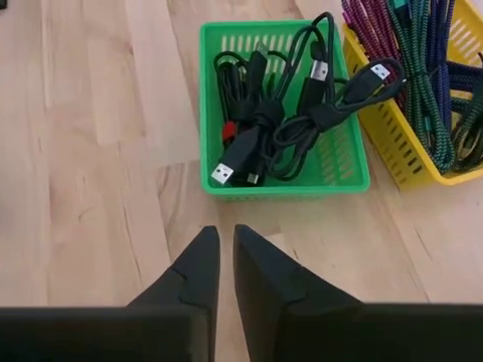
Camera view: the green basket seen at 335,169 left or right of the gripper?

Right

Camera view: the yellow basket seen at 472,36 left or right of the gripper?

Right

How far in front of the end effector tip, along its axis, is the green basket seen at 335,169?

14cm

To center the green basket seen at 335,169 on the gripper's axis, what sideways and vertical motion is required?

Right by 10cm and down by 2cm

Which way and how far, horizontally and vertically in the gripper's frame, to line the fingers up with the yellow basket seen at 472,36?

Right by 22cm and up by 8cm

